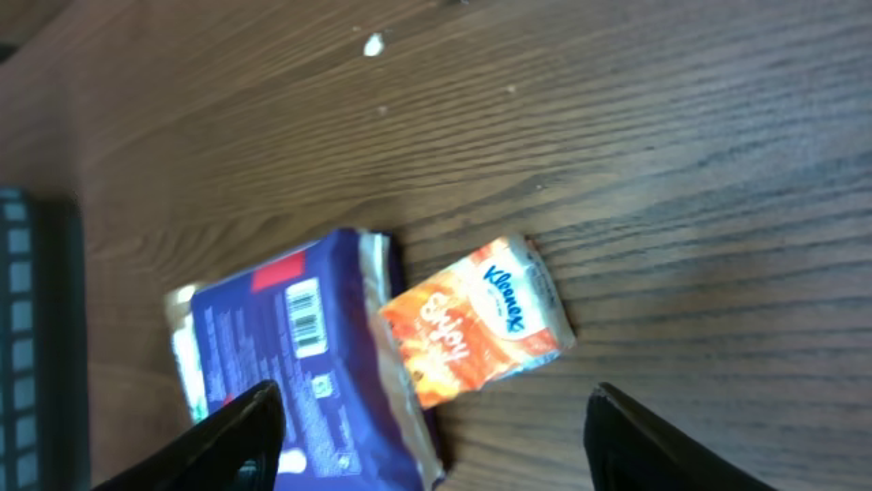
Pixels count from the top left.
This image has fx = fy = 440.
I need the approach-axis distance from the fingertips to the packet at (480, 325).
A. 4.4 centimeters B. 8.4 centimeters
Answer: B
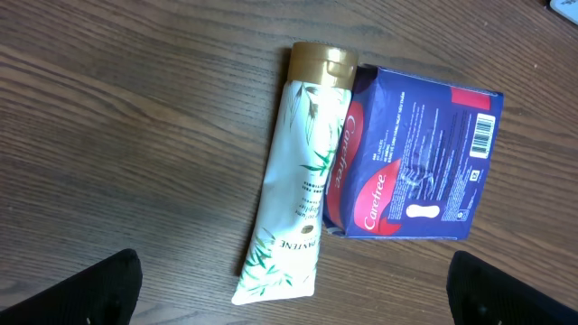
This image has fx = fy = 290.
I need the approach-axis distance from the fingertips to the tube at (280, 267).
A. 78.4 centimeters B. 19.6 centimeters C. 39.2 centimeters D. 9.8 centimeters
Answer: D
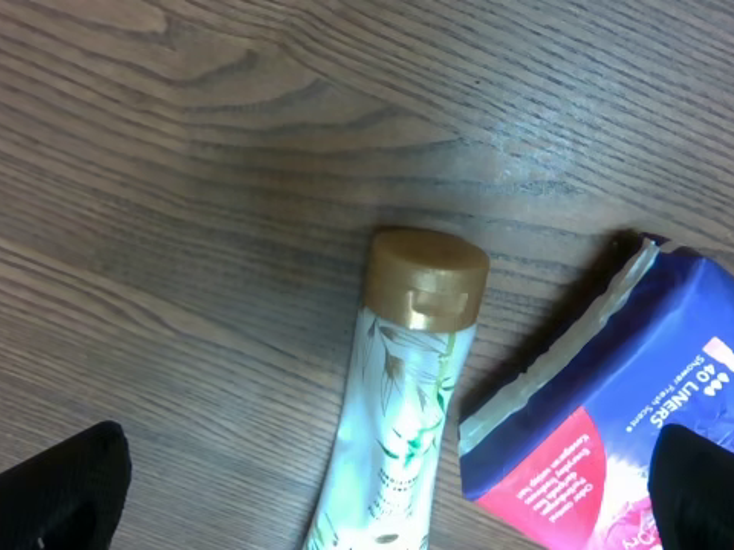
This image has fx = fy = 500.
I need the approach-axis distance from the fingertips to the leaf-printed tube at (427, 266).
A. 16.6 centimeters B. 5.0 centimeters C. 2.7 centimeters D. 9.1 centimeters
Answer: D
